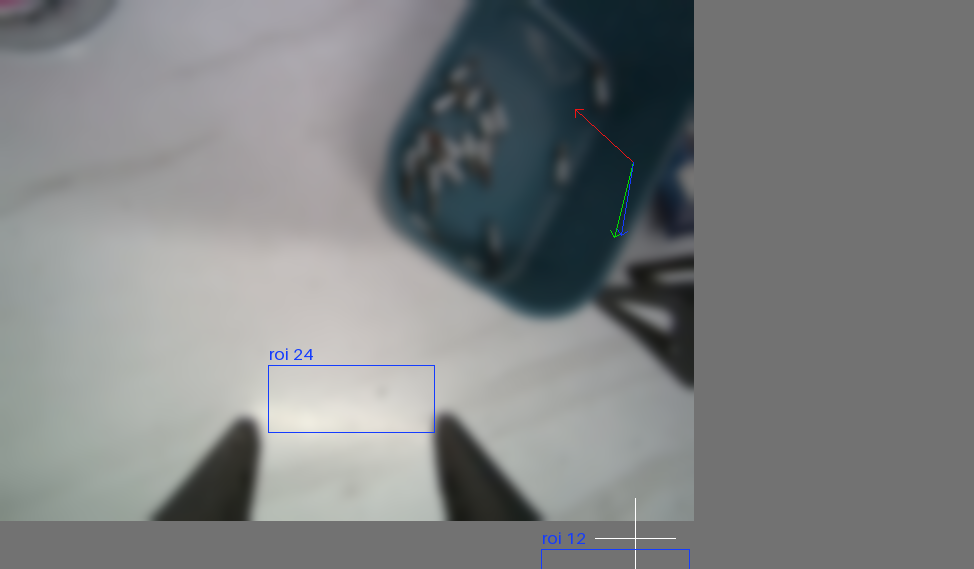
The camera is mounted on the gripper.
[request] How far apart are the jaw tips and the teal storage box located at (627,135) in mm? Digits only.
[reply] 308
